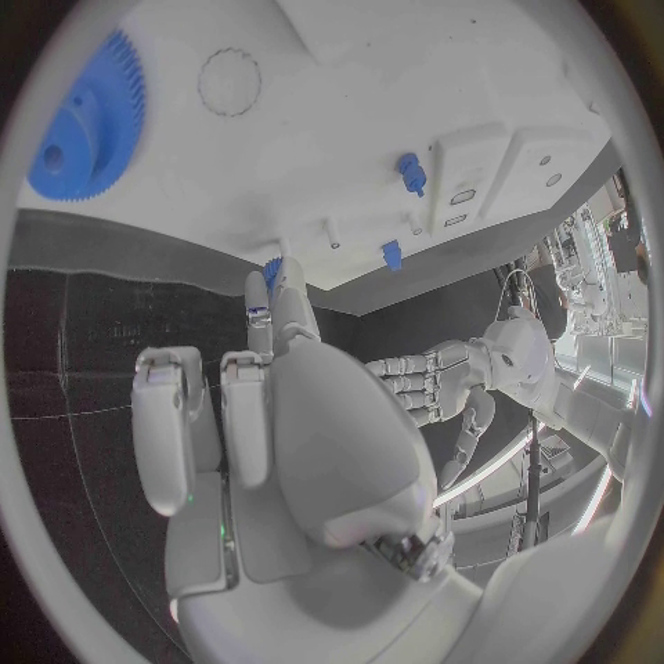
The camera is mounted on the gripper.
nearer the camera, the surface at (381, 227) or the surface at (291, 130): the surface at (291, 130)
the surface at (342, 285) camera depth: 0.328 m
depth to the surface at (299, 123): 0.067 m
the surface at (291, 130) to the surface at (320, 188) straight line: 0.044 m
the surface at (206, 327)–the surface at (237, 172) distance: 0.601 m
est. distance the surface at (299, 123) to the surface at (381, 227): 0.128 m
